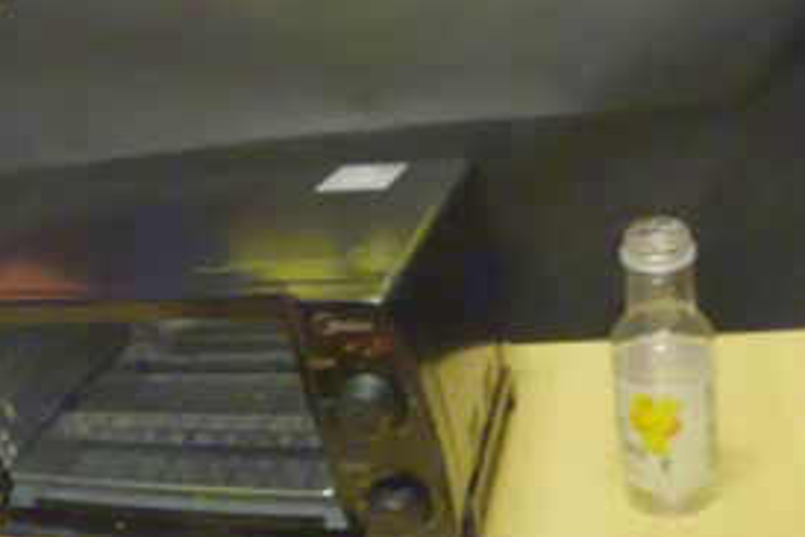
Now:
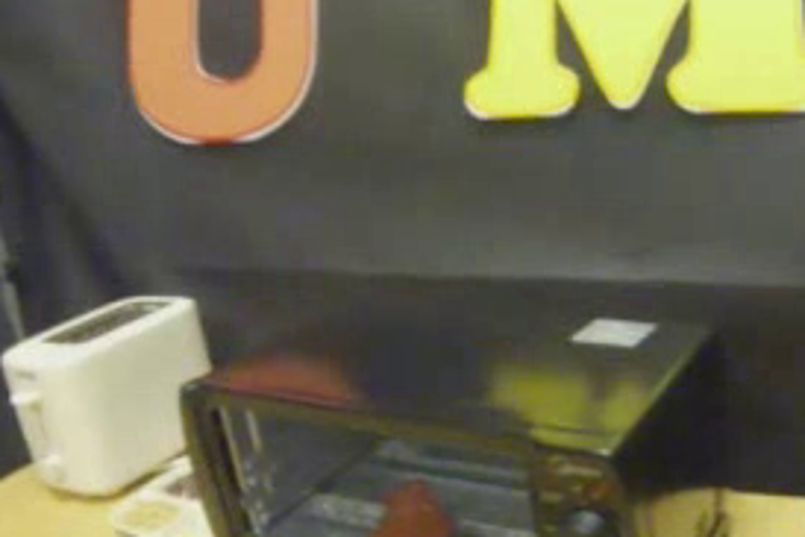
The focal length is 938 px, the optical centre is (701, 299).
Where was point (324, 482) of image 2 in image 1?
[70, 398]
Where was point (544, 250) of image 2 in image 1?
[272, 109]
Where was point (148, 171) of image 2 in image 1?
out of view
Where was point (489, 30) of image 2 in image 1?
out of view
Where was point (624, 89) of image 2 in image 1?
out of view
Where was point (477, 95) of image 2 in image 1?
out of view
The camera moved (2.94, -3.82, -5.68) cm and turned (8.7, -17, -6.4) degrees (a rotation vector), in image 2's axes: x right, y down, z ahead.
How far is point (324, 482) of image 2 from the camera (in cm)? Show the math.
In image 1: (70, 398)
Lens distortion: too large to triangulate
Estimated depth ≈ 73.0 cm
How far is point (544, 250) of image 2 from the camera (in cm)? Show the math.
In image 1: (272, 109)
Lens distortion: too large to triangulate
Estimated depth ≈ 92.2 cm
